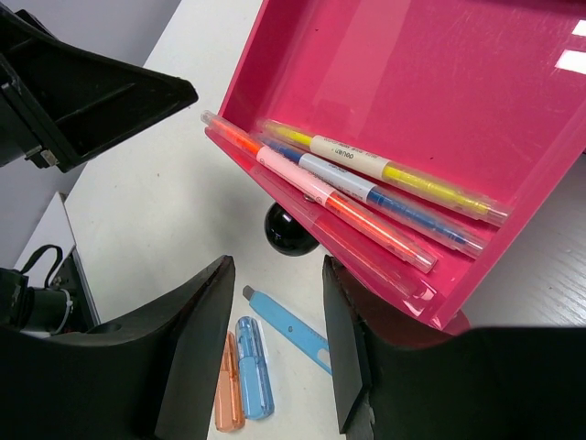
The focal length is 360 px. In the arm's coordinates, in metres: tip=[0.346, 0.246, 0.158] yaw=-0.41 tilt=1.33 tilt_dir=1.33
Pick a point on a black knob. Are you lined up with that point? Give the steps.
Black knob: at (287, 236)
Spot straight below the gripper: (399, 310)
Gap right in the image: about -0.005 m
Gap up in the image: about 0.019 m
Image right, in the arm's axes = (cos(yaw), sin(yaw)) = (cos(-0.41), sin(-0.41)) = (0.917, -0.399)
Image up, in the arm's axes = (-sin(yaw), cos(yaw)) = (0.399, 0.917)
Move = gap right * image right + gap up * image up = -0.005 * (0.917, -0.399) + 0.019 * (0.399, 0.917) = (0.003, 0.019) m
Target = tip + move = (0.346, 0.246) + (0.003, 0.019) = (0.349, 0.265) m
Length of the move = sqrt(0.003^2 + 0.019^2) = 0.019 m
Lined up (within 0.02 m)? 0.019 < 0.02, so yes
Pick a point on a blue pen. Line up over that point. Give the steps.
Blue pen: at (412, 214)
Spot straight below the gripper: (399, 310)
Gap right in the image: about 0.051 m
Gap up in the image: about 0.018 m
Image right, in the arm's axes = (cos(yaw), sin(yaw)) = (cos(-0.41), sin(-0.41)) = (0.917, -0.399)
Image up, in the arm's axes = (-sin(yaw), cos(yaw)) = (0.399, 0.917)
Move = gap right * image right + gap up * image up = 0.051 * (0.917, -0.399) + 0.018 * (0.399, 0.917) = (0.054, -0.004) m
Target = tip + move = (0.346, 0.246) + (0.054, -0.004) = (0.400, 0.242) m
Length of the move = sqrt(0.054^2 + (-0.004)^2) = 0.054 m
Lined up to begin with (within 0.02 m)? 0.054 >= 0.02, so no
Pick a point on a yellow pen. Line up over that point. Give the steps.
Yellow pen: at (479, 206)
Spot straight below the gripper: (399, 310)
Gap right in the image: about 0.076 m
Gap up in the image: about 0.012 m
Image right, in the arm's axes = (cos(yaw), sin(yaw)) = (cos(-0.41), sin(-0.41)) = (0.917, -0.399)
Image up, in the arm's axes = (-sin(yaw), cos(yaw)) = (0.399, 0.917)
Move = gap right * image right + gap up * image up = 0.076 * (0.917, -0.399) + 0.012 * (0.399, 0.917) = (0.074, -0.019) m
Target = tip + move = (0.346, 0.246) + (0.074, -0.019) = (0.420, 0.227) m
Length of the move = sqrt(0.074^2 + (-0.019)^2) = 0.076 m
Lined up to begin with (within 0.02 m)? 0.076 >= 0.02, so no
